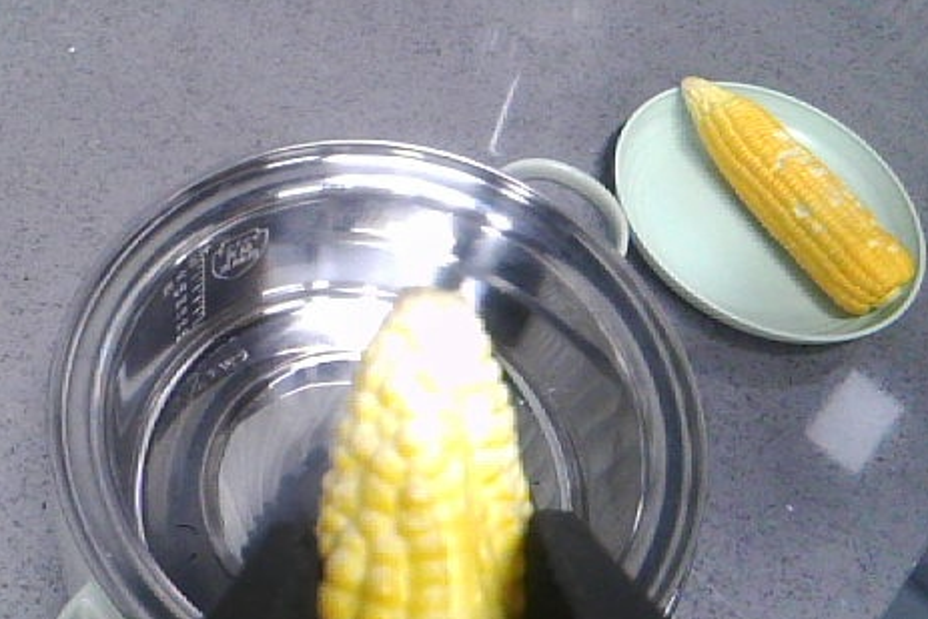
Input: 0.1 m wide hole, the cob at (810, 211) pass or not
Output: yes
Input: The length of the cob at (810, 211) is what, in m? Reply in plain English.
Output: At its longest, the cob at (810, 211) measures roughly 0.183 m.
Input: Need depth of the light green plate at (698, 237) from the camera. (in m) Reply in plain English.
Output: The scene depth at the light green plate at (698, 237) is 0.579 m.
